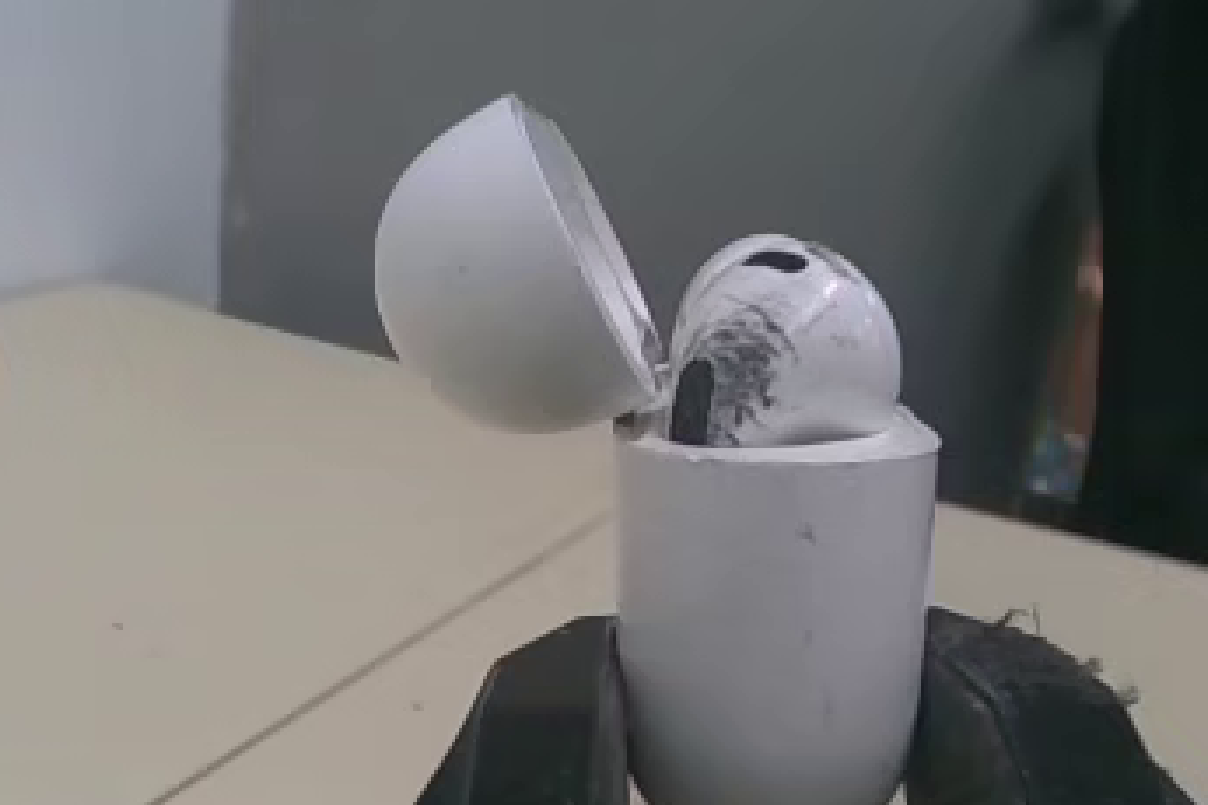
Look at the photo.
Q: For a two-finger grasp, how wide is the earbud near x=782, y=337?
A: 0.014m
